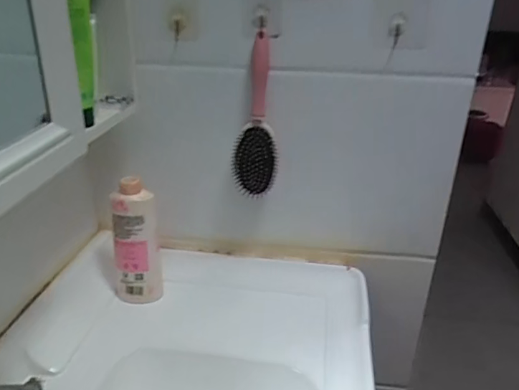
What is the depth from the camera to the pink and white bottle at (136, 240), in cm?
68.4
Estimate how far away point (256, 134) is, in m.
0.627
